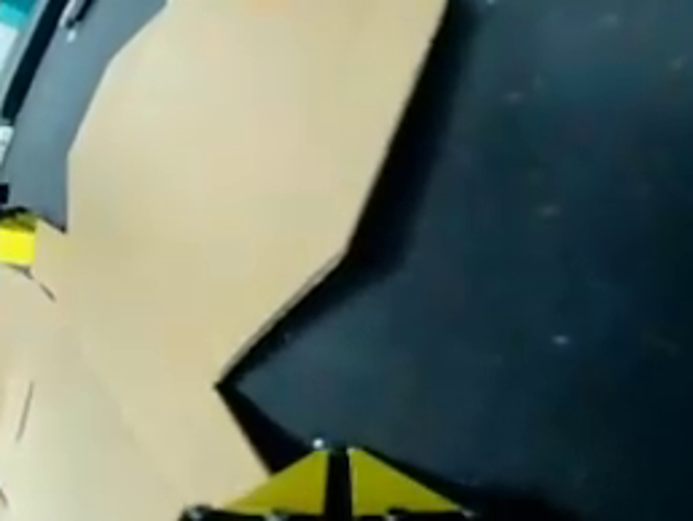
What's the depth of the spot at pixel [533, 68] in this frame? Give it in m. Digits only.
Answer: 0.100
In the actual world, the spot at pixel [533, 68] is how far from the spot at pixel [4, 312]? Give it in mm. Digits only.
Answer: 342
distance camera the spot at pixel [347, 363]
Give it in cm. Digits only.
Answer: 11.4
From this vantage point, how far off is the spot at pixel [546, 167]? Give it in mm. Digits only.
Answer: 93
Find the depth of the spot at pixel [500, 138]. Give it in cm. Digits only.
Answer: 10.2
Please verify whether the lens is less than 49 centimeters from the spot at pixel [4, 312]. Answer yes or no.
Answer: yes
